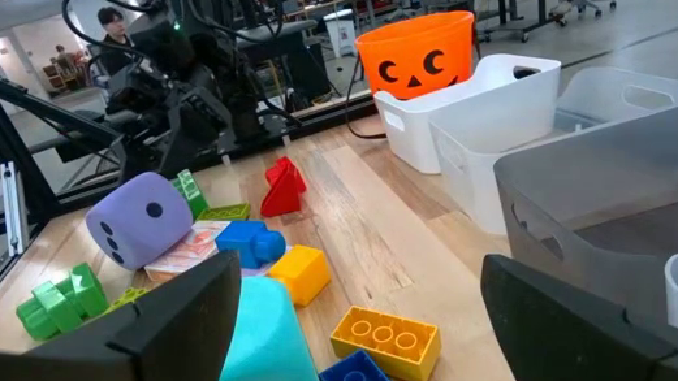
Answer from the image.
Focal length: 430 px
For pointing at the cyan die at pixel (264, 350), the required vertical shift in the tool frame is down.
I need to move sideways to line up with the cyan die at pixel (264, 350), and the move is 3.9 centimetres left.
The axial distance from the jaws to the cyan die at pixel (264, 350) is 6.6 centimetres.
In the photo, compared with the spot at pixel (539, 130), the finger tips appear lower.
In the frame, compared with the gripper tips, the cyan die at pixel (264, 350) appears lower.
